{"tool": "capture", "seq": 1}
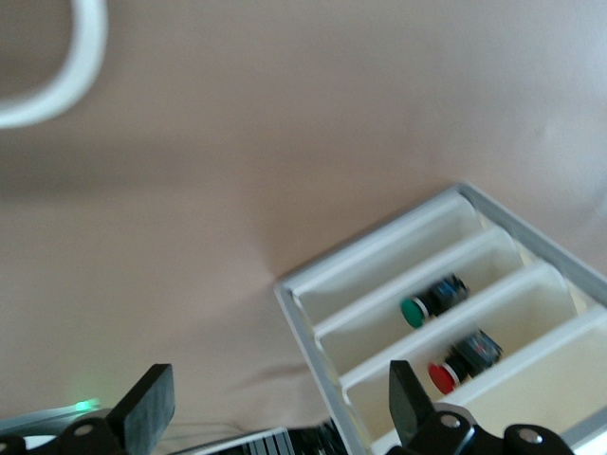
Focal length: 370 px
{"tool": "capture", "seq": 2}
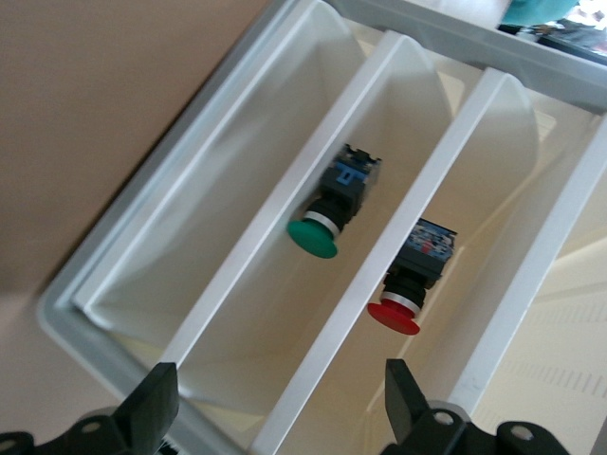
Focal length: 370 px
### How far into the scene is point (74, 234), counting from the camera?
The depth is 21.5 cm.

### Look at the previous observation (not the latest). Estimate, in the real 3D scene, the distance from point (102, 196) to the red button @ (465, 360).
40.3 cm or so.

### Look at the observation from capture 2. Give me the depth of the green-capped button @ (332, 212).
Close to 24.8 cm.

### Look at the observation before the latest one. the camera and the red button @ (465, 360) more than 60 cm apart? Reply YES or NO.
NO

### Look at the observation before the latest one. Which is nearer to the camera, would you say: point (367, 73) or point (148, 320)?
That would be point (367, 73).

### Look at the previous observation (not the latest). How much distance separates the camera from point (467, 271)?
It's about 45.5 cm away.

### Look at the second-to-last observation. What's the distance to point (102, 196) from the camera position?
I'd estimate 32.1 cm.

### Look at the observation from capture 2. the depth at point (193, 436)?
Maybe 17.9 cm.

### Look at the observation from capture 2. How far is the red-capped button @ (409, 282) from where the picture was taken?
Depth: 25.3 cm.

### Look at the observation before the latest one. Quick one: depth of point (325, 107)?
Around 34.8 cm.

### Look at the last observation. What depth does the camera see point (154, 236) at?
It's roughly 22.9 cm from the lens.

